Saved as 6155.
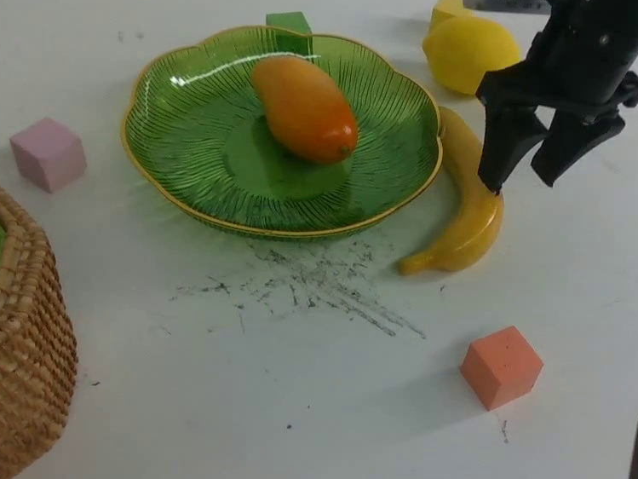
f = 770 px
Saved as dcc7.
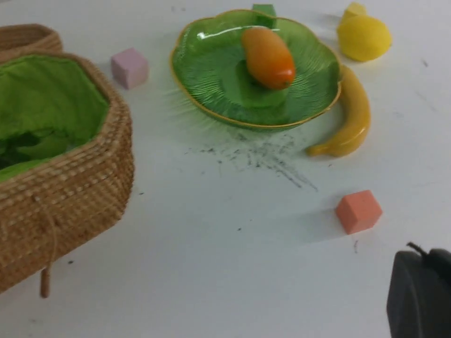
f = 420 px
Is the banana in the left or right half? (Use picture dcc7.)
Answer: right
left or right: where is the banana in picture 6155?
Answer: right
